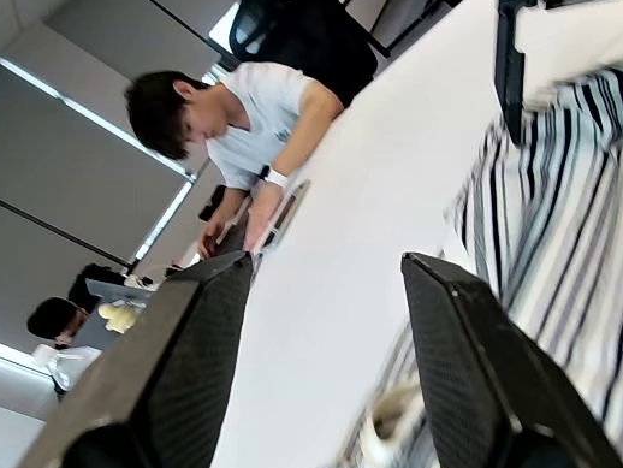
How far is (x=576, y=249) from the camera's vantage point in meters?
0.178

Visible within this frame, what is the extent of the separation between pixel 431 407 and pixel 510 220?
0.602 feet

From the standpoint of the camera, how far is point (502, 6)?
20.7cm

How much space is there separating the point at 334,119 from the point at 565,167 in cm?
75.9

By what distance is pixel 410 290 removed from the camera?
93 mm

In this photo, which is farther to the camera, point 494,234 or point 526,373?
point 494,234

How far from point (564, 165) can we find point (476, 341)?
0.682ft

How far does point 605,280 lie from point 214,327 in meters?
0.176

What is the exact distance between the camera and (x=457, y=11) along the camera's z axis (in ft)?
1.788

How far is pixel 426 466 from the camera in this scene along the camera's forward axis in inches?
7.17

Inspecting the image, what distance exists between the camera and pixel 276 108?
1.069 metres

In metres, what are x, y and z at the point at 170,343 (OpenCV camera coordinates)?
(-0.023, 0.018, 0.061)

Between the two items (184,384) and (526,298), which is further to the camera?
(526,298)

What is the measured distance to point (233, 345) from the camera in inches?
3.52

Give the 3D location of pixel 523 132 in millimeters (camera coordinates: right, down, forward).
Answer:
(152, -72, 253)

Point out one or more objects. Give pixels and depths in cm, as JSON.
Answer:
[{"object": "T-shirt", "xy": [599, 250], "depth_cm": 16.8}]

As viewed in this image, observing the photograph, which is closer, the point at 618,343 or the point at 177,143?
the point at 618,343

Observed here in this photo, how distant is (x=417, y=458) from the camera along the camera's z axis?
188 millimetres
